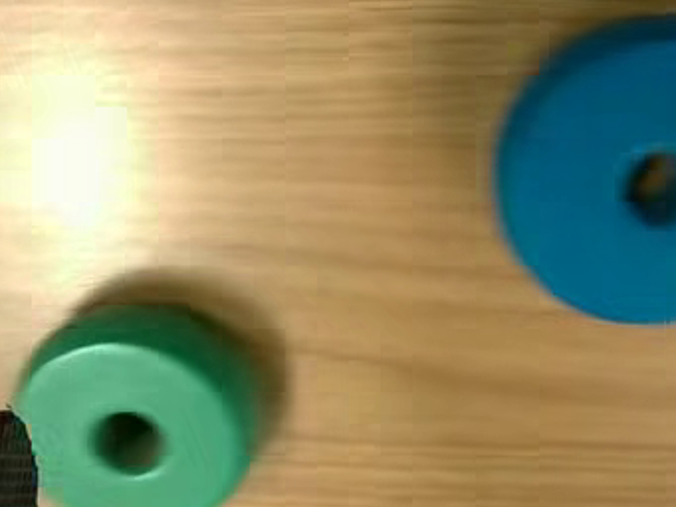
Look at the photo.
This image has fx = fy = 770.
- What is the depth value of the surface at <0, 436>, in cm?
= 9.4
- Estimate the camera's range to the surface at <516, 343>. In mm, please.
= 192
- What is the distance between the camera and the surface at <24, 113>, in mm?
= 179
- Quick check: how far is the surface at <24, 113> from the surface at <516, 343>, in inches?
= 5.1
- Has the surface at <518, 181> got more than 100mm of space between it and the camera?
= yes
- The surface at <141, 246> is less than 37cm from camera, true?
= yes
